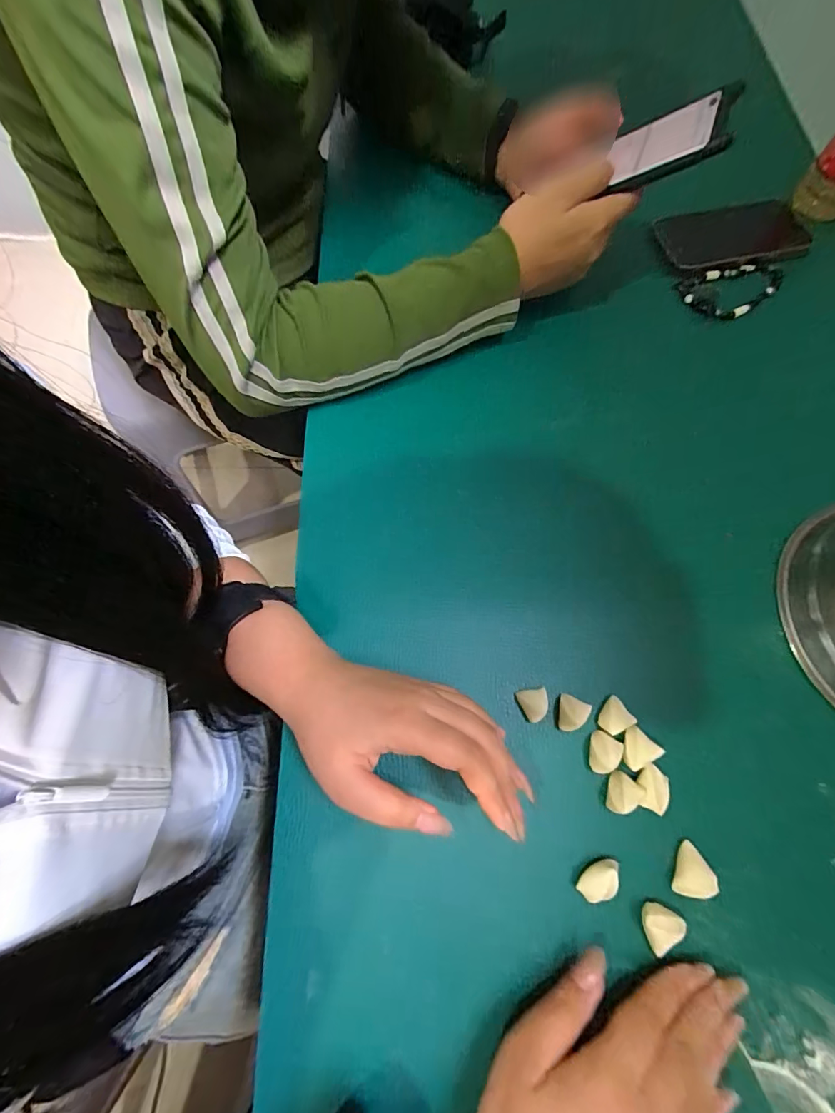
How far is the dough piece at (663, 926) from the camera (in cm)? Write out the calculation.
Opposite edges: (657, 902), (657, 958)
Actual span ≈ 3.5 cm
Apparent span = 958 - 902 = 56 px
Focal length ≈ 440 px
Distance = focal length * actual span / apparent span = 440 * 3.5 / 56 = 27.5 cm
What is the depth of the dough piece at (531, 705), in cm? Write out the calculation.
Opposite edges: (531, 688), (531, 723)
Actual span ≈ 2.5 cm
Apparent span = 723 - 688 = 35 px
Distance = focal length * actual span / apparent span = 440 * 2.5 / 35 = 31.4 cm
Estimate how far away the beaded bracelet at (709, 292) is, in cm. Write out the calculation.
Opposite edges: (675, 292), (784, 276)
Actual span ≈ 11.3 cm
Apparent span = sqrt((784 - 675)^2 + (292 - 276)^2) = 110 px
Distance = focal length * actual span / apparent span = 440 * 11.3 / 110 = 45.2 cm
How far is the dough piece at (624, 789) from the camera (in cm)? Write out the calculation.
Opposite edges: (621, 770), (621, 815)
Actual span ≈ 3.0 cm
Apparent span = 815 - 770 = 45 px
Distance = focal length * actual span / apparent span = 440 * 3.0 / 45 = 29.3 cm
